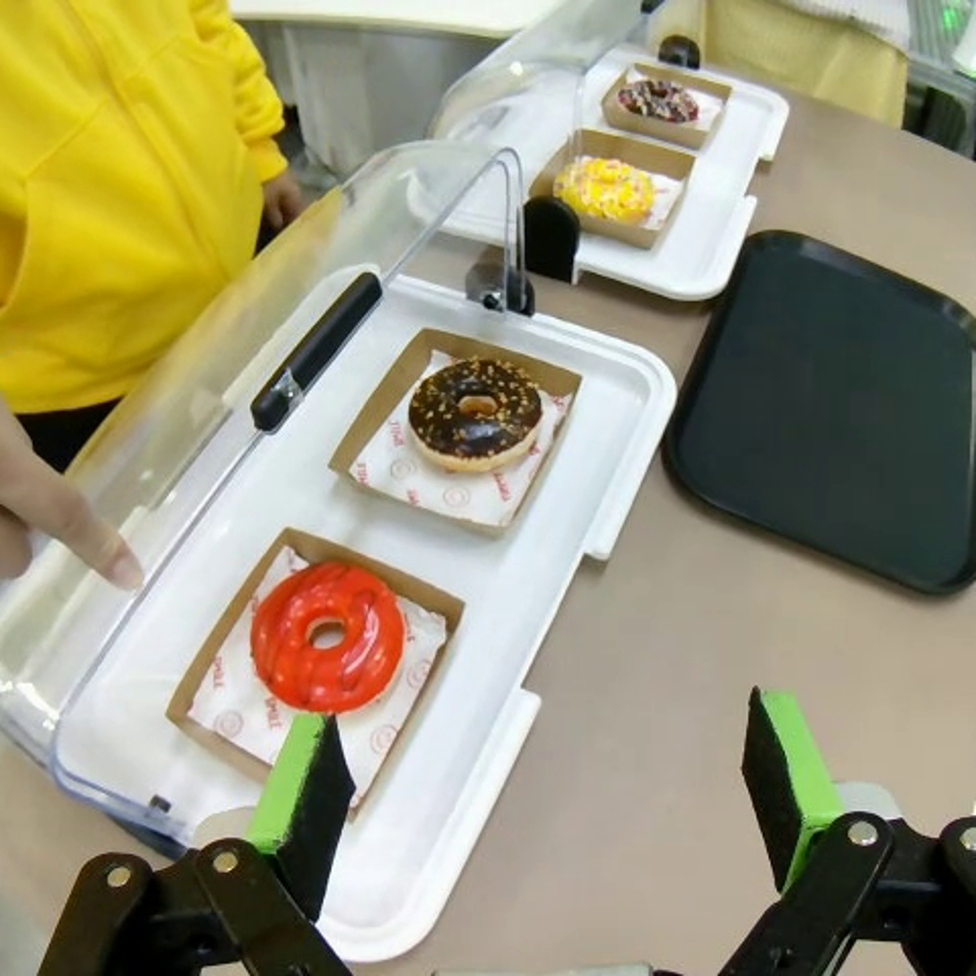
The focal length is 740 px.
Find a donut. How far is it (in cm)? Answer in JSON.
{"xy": [336, 680], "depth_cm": 39.7}
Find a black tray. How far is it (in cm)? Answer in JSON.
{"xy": [828, 421], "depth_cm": 53.8}
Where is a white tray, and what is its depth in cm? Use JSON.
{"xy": [417, 824], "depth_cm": 38.4}
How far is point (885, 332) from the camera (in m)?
0.594
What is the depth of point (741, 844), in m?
0.376
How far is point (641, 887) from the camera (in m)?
0.366
